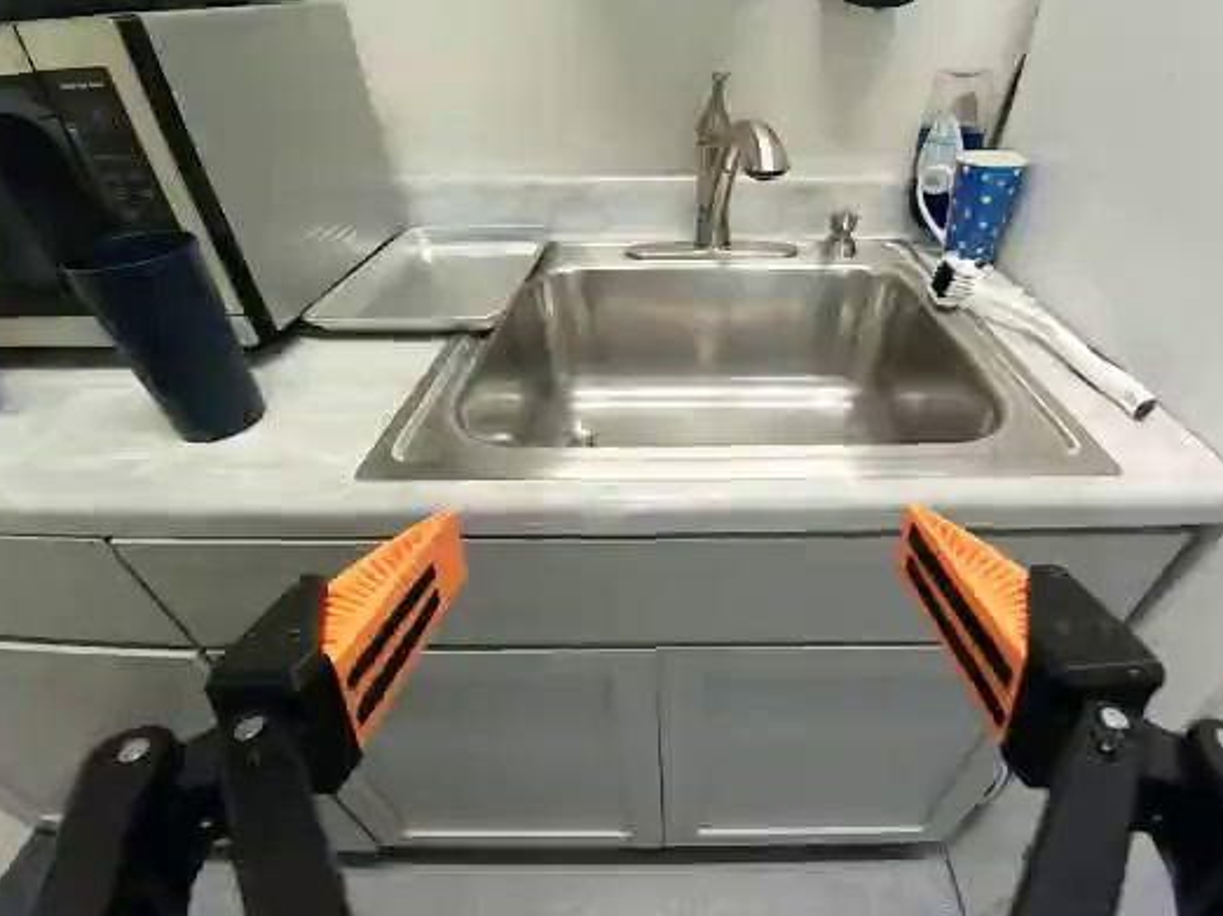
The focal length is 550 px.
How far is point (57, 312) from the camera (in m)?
0.516
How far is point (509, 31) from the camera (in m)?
0.725
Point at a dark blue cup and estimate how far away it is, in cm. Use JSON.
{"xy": [144, 279], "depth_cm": 38.2}
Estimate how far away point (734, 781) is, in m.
0.639
